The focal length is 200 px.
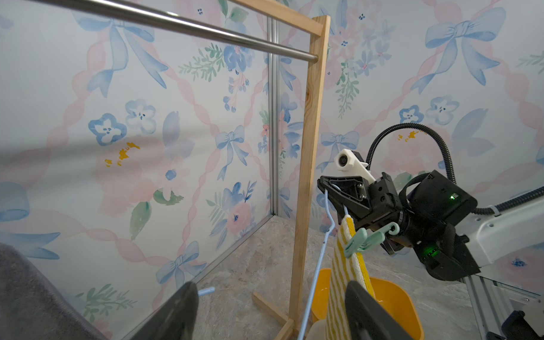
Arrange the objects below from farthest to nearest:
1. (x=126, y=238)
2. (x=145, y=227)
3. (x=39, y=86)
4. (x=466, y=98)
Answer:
1. (x=466, y=98)
2. (x=145, y=227)
3. (x=126, y=238)
4. (x=39, y=86)

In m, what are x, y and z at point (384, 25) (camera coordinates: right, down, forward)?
(0.329, -0.395, 0.593)

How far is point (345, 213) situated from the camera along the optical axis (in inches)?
11.22

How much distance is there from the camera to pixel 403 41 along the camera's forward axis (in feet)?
1.902

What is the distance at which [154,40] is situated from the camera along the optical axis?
46.7 centimetres

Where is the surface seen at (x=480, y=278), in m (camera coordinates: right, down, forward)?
(0.674, 0.329, 0.635)

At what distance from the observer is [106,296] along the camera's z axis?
1.469 ft

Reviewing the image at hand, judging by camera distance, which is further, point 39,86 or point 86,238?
point 86,238

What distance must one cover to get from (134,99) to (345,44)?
2.080 ft

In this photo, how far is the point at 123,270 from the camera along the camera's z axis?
1.546ft

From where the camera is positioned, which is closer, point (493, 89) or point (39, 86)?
point (39, 86)

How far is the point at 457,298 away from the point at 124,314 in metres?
0.915

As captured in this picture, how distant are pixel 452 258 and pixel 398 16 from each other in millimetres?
600

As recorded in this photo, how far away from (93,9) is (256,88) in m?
0.708

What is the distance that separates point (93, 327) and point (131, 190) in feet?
0.862

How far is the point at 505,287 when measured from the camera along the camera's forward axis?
60.5 centimetres

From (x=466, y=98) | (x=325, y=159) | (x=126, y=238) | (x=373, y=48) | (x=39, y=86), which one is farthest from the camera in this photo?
(x=325, y=159)

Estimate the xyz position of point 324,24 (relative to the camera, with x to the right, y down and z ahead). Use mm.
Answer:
(71, -185, 276)

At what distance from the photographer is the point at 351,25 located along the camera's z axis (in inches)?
25.19

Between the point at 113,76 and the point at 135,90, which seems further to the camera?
the point at 135,90

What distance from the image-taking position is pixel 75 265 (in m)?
0.395

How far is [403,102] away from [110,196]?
81.8 centimetres

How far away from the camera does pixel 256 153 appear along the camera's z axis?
85.6 centimetres
